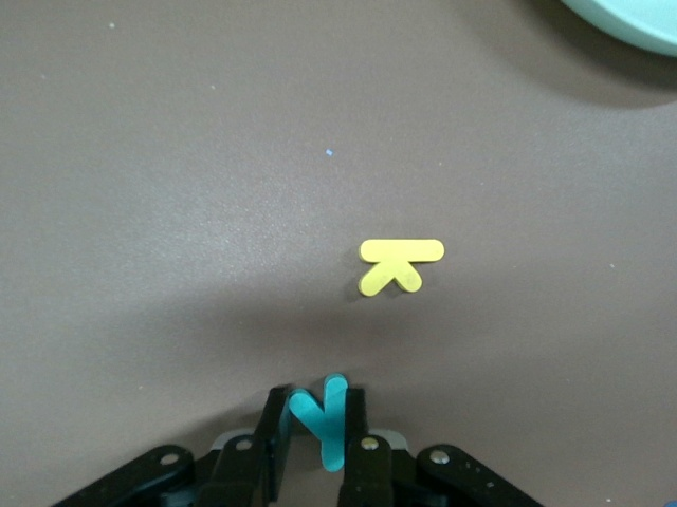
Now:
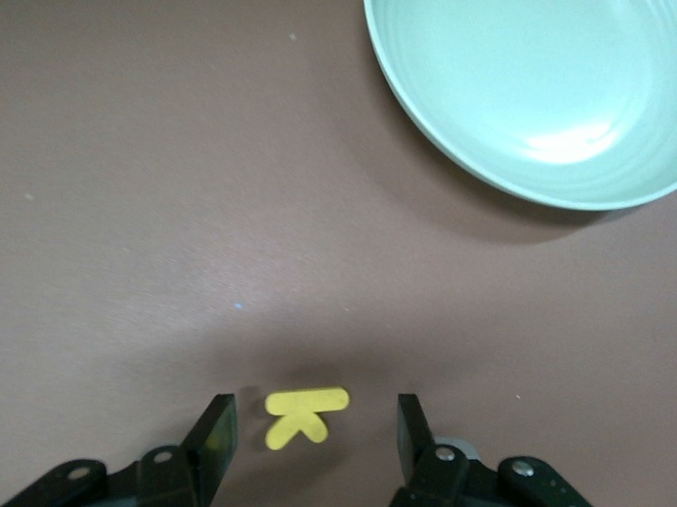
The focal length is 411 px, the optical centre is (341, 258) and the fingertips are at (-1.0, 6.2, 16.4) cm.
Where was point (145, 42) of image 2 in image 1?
out of view
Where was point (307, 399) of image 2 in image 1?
[402, 247]
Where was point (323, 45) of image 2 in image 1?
out of view
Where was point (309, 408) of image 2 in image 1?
[404, 257]
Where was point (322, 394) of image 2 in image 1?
[418, 243]
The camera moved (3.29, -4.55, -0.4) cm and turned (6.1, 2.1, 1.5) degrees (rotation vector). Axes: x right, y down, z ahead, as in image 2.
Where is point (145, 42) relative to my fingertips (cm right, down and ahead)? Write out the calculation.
In image 1: out of view, so can't triangulate
Depth by eye ≈ 18.6 cm
Right of the camera ≈ -9.0 cm
Down from the camera ≈ -9.9 cm
From the fingertips = (right, down, depth) − fingertips = (-9.0, -9.9, 18.6) − (-1.0, 6.2, 16.4) = (-8.0, -16.1, 2.2) cm
Between the fingers? no
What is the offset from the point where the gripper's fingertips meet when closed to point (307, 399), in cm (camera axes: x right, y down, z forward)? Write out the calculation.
In image 1: (402, 247)
Lens distortion: small
Without the rotation = (402, 247) rotated by (-6.1, -2.1, -1.5) degrees = (387, 289)
Shift in y = 289 − 399 = -110 px
Pixels from centre = 289 − 258 = 31 px
Depth = (focal length × move down − pixels from centre × move ahead) ÷ shift = (411 × (-4.55) − 31 × (-0.4)) ÷ (-110) = (-1870.05 − (-12.4)) ÷ (-110) = -1857.65 ÷ (-110) = 16.9 cm
Right of the camera = (x − centre x) × depth ÷ focal length = (307 − 341) × 16.9 ÷ 411 = -1.4 cm
Down from the camera = (y − centre y) × depth ÷ focal length = (399 − 258) × 16.9 ÷ 411 = 5.8 cm
From the fingertips = (right, down, depth) − fingertips = (-1.4, 5.8, 16.9) − (-1.0, 6.2, 16.4) = (-0.4, -0.4, 0.5) cm
Between the fingers? maybe
